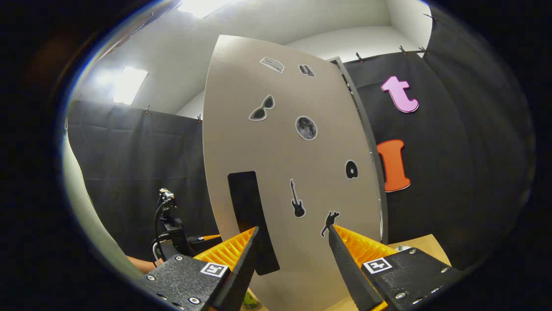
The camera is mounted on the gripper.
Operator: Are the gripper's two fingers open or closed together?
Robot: The gripper's two fingers are open, with a gap between them.
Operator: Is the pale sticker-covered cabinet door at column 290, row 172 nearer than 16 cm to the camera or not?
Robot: Nope.
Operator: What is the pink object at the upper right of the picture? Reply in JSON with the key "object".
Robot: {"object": "letter t"}
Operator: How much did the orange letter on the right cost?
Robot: Can't tell from the photo.
